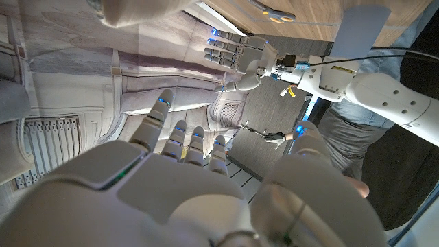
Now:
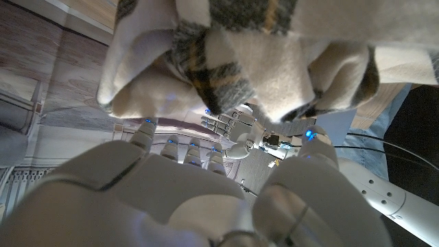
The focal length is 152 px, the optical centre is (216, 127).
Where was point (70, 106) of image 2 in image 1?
[55, 47]
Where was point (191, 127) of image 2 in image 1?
[193, 68]
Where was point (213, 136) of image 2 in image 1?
[217, 77]
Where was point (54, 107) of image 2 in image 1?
[38, 50]
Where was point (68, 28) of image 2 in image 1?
out of view
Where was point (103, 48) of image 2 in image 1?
out of view
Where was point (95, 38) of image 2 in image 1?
out of view
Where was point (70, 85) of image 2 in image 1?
[46, 20]
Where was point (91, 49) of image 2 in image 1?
out of view
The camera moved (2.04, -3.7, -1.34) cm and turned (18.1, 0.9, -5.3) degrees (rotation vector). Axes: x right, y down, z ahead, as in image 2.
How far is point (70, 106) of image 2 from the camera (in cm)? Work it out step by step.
Same point in image 1: (55, 47)
Lens distortion: small, but non-square pixels can throw off triangulation
Depth by eye ≈ 42.4 cm
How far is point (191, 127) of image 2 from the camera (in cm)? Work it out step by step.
Same point in image 1: (193, 68)
Lens distortion: small, but non-square pixels can throw off triangulation
Depth by eye ≈ 82.3 cm
